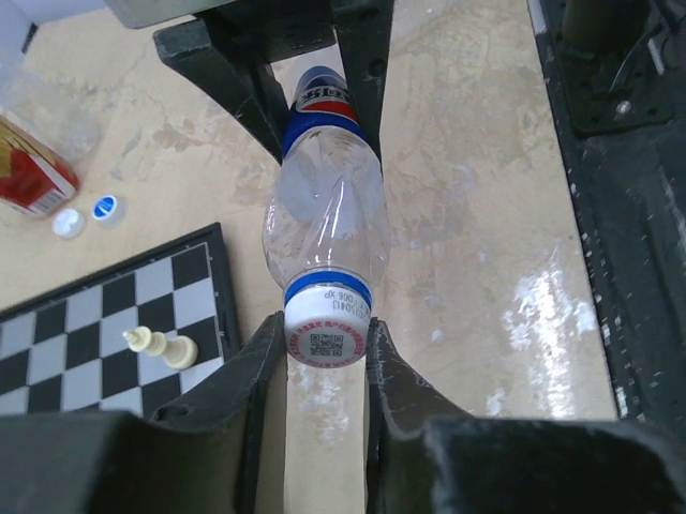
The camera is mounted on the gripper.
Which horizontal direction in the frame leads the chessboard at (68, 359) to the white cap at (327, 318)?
Right.
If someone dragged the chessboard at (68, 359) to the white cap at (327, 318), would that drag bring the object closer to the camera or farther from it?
Closer.
